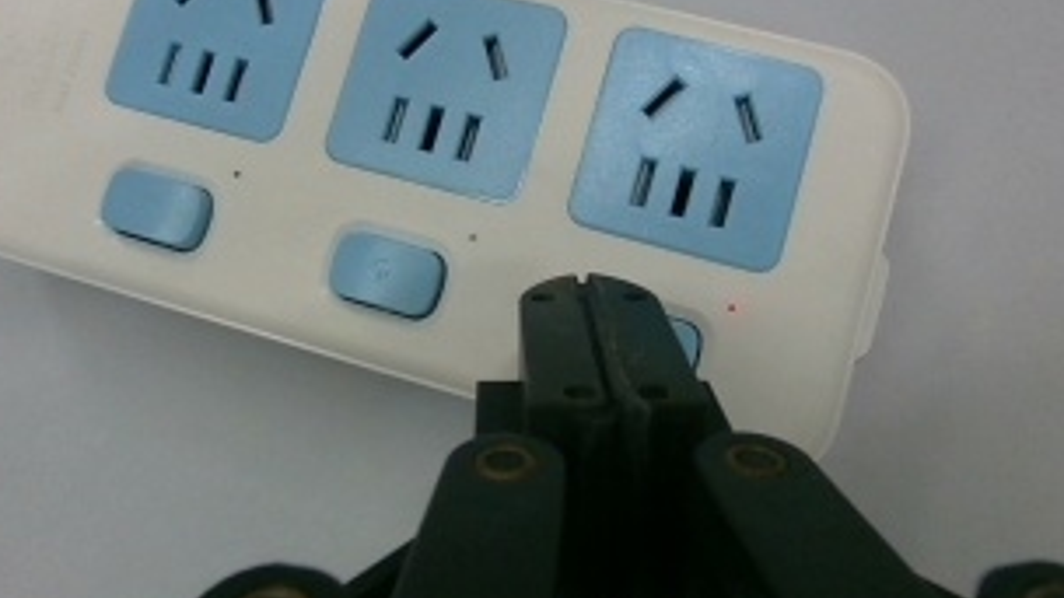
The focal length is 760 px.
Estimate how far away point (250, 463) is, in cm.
15.4
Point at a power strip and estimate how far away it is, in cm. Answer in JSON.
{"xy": [306, 134], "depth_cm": 12.9}
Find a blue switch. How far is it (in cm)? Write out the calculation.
Pixel: (383, 271)
Edges: (333, 258), (440, 290)
Size in pixels = √((440 - 333)² + (290 - 258)²) = 112 px
True size ≈ 1.9 cm
Distance from the camera = focal length × true size / size in pixels = 760 × 1.9 / 112 = 12.9 cm
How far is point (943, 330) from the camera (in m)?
0.144
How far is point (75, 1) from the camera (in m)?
0.136
